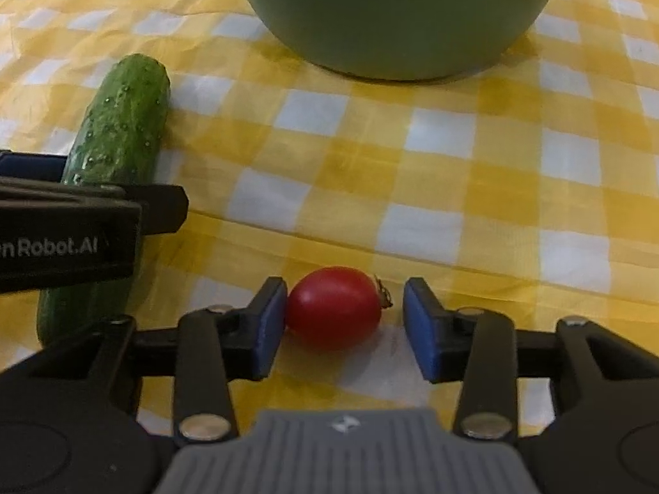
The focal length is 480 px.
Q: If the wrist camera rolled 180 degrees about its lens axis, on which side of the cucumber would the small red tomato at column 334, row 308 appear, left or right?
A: Left.
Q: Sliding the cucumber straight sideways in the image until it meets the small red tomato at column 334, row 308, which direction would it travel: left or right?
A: Right.
